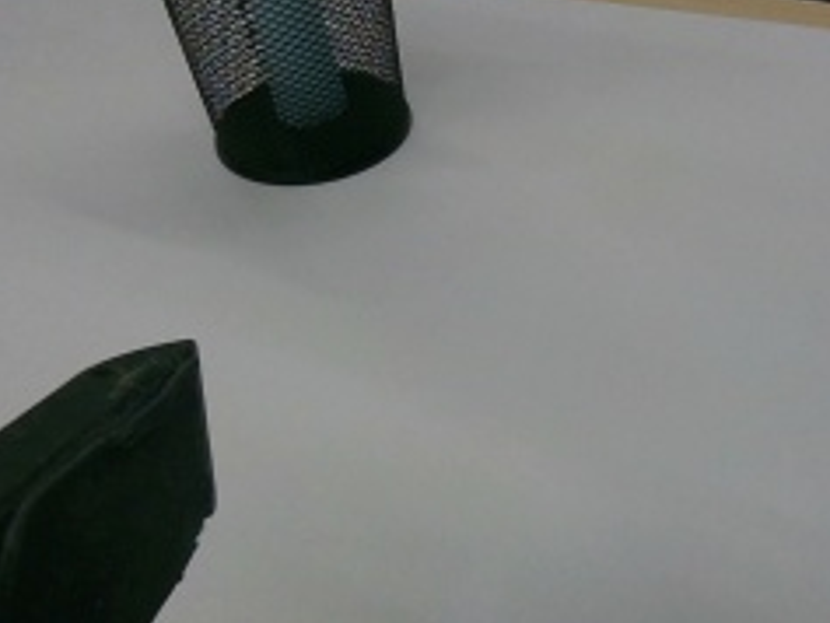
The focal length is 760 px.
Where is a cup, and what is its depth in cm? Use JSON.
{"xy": [295, 64], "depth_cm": 26.6}
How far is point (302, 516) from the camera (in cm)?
19.6
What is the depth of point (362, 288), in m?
0.256
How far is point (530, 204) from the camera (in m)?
0.286
